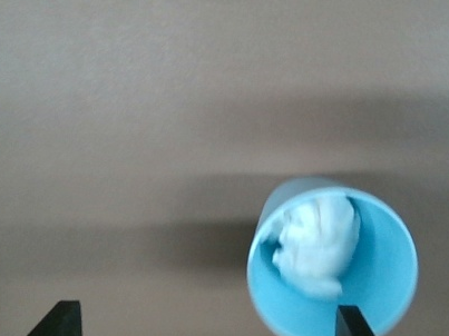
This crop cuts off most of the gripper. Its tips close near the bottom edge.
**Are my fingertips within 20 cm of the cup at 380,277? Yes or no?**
yes

